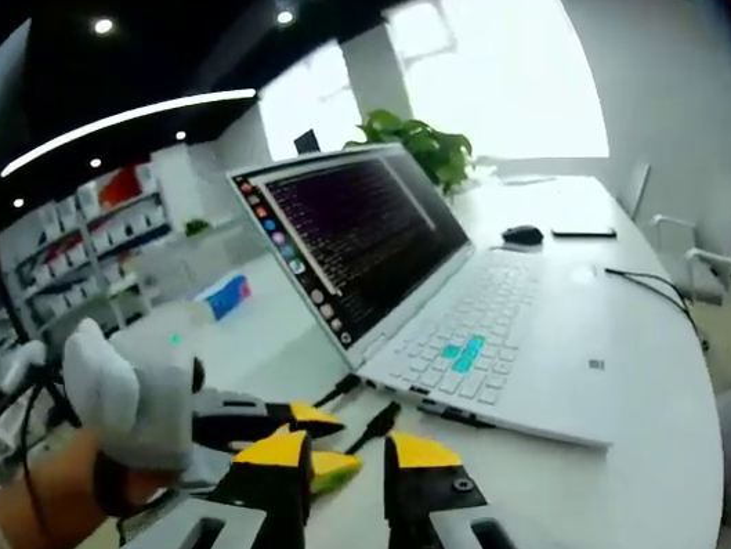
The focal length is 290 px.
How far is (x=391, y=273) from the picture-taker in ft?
1.162

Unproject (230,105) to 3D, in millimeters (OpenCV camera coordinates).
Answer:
(-2208, -2903, 3968)

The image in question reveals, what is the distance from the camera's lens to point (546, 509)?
0.373 feet

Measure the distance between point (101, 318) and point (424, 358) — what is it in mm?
3618

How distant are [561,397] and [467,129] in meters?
2.721

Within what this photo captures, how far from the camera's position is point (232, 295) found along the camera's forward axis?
596 millimetres

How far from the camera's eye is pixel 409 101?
254.2 cm

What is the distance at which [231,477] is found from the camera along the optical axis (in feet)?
0.198

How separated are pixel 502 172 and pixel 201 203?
4.589 metres

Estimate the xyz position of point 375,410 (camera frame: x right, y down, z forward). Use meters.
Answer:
(0.010, 0.123, 0.247)

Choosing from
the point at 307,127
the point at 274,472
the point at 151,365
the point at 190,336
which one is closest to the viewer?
the point at 274,472

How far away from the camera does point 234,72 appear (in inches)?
122.38

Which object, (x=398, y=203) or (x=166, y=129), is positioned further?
(x=166, y=129)

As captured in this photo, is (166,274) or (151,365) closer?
(151,365)

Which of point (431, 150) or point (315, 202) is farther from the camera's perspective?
point (431, 150)

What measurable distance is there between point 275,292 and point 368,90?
9.611 ft

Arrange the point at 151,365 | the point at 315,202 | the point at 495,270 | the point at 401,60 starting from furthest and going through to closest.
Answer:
1. the point at 401,60
2. the point at 495,270
3. the point at 315,202
4. the point at 151,365

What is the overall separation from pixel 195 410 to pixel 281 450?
125 mm

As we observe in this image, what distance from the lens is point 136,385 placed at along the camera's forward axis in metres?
0.091

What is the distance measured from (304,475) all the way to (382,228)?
0.332m

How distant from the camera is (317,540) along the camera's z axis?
5.22 inches

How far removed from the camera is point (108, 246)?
3021 millimetres

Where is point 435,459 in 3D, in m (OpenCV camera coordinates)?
(0.025, 0.063, 0.084)
